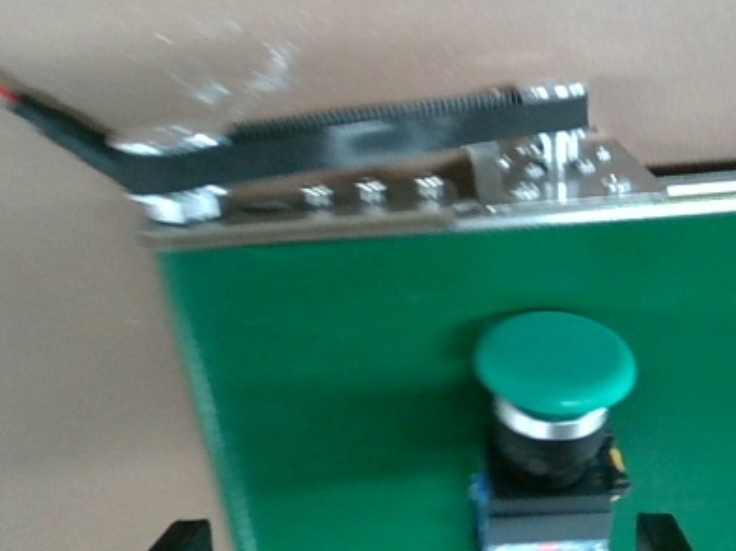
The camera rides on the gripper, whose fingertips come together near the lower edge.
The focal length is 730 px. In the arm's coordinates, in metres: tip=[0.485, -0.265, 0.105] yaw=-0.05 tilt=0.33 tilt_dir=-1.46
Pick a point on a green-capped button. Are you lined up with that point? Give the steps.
Green-capped button: pixel (557, 365)
Spot straight below the gripper: (428, 416)
Offset right in the picture ≈ 0.034 m
Offset up in the picture ≈ 0.024 m
Picture right, in the arm's axes = (cos(yaw), sin(yaw)) = (cos(-0.05), sin(-0.05)) = (0.999, -0.050)
Picture up, in the arm's axes = (-sin(yaw), cos(yaw)) = (0.050, 0.999)
Move = offset right × picture right + offset up × picture up = 0.034 × (0.999, -0.050) + 0.024 × (0.050, 0.999) = (0.035, 0.022) m
Goal = tip + move = (0.485, -0.265) + (0.035, 0.022) = (0.520, -0.243) m
Length of the move = √(0.035² + 0.022²) = 0.041 m
Lined up (within 0.02 m)? 0.041 ≥ 0.02, so no
